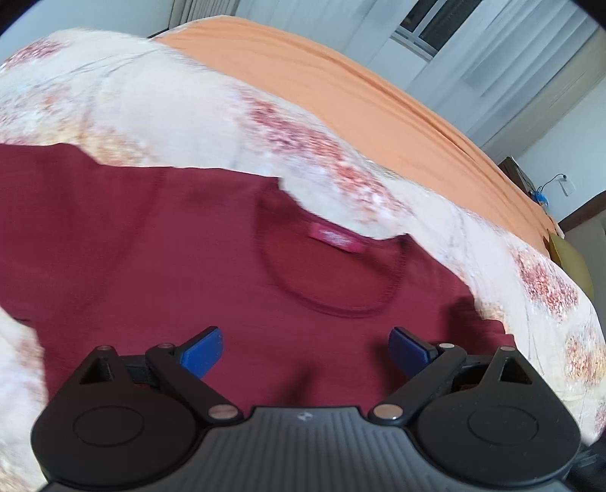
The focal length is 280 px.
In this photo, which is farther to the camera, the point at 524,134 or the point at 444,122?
the point at 524,134

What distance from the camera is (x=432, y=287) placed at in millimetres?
347

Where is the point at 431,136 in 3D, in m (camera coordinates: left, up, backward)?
(-0.459, 0.463, -0.883)

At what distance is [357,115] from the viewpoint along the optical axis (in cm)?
71.7

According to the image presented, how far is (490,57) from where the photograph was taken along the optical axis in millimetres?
1354

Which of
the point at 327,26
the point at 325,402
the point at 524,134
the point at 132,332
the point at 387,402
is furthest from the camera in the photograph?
the point at 524,134

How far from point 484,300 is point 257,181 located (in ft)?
1.392

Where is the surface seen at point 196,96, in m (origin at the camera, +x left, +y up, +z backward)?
(0.139, 0.213, -0.295)

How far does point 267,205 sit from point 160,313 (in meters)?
0.155

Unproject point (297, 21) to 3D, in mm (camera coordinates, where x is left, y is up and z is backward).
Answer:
(56, 1740, -1473)

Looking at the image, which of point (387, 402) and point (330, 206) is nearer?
point (387, 402)

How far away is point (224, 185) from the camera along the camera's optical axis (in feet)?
0.918

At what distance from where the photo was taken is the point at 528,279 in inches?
19.53

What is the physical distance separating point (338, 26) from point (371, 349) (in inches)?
84.73

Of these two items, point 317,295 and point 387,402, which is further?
point 317,295

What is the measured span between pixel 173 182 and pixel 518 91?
260.8cm

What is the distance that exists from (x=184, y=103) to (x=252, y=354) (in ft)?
0.971

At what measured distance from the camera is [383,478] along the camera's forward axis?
0.130 feet

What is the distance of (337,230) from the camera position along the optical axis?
1.065ft

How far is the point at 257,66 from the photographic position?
2.137 ft

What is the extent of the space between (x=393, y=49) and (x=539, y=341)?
6.860ft

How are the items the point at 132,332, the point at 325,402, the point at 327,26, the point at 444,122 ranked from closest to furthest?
the point at 132,332
the point at 325,402
the point at 444,122
the point at 327,26

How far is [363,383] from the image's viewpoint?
25.5 centimetres
